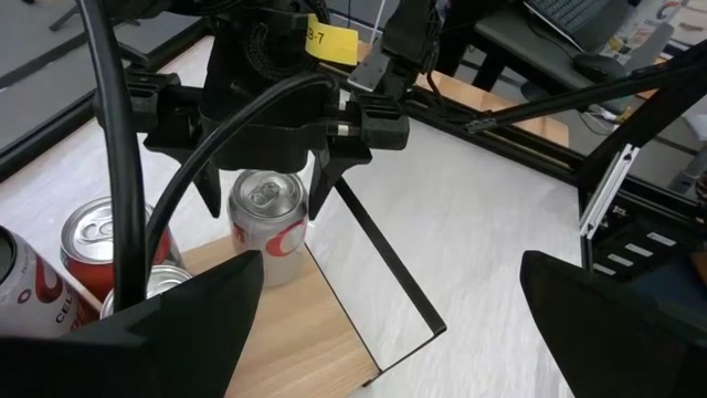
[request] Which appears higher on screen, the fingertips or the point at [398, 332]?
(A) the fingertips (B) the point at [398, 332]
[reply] A
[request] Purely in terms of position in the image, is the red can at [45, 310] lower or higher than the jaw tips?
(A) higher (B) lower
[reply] B
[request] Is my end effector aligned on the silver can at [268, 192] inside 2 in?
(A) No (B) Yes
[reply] A
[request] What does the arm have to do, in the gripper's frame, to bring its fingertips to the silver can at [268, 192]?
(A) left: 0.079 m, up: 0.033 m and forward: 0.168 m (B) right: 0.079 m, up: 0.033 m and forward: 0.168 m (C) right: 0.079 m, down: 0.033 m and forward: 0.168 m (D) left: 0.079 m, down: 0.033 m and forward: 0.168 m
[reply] D
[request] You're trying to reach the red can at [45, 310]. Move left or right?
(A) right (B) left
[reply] B
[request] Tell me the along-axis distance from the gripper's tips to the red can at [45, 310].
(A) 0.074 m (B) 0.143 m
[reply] A
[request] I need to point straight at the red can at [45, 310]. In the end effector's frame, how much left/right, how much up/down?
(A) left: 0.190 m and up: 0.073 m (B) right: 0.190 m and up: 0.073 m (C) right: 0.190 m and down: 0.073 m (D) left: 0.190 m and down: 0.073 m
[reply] D
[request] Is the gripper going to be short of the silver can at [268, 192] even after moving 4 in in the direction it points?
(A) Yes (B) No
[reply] A
